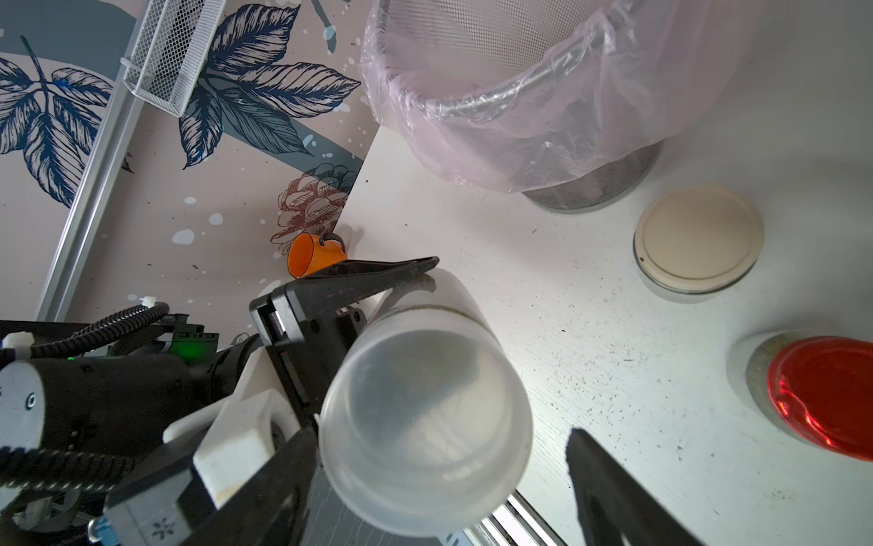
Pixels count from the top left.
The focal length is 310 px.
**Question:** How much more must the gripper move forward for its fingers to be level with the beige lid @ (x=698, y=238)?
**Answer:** 165 millimetres.

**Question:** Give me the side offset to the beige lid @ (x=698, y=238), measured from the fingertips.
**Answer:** 203 millimetres right.

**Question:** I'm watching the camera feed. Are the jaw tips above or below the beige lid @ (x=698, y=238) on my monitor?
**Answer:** Below.

